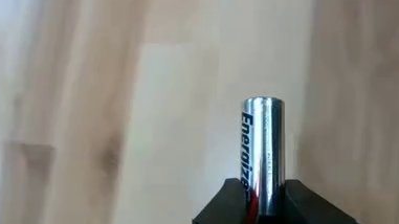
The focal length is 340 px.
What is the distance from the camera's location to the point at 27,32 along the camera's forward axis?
215 mm

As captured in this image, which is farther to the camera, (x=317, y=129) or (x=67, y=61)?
(x=67, y=61)

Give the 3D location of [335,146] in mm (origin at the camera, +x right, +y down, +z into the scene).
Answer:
(56, 14, 134)

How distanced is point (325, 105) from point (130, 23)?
11.0cm

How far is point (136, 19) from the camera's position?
187 millimetres

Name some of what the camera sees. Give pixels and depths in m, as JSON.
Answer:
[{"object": "silver-and-black battery", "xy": [262, 175], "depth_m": 0.096}]

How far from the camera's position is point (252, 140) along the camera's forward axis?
10.0cm

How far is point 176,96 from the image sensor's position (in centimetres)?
16.8

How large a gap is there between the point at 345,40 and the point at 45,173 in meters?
0.164

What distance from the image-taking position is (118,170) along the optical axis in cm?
17.0

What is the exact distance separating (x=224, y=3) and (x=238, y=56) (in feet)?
0.095

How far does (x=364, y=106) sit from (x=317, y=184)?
0.123ft

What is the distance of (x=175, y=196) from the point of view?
156mm

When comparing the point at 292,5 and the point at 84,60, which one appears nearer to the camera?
the point at 292,5

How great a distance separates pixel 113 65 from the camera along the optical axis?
18.6cm

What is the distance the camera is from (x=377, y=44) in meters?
0.138

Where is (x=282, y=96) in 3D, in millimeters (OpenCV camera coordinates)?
(37, -7, 148)

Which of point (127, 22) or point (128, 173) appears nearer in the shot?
point (128, 173)
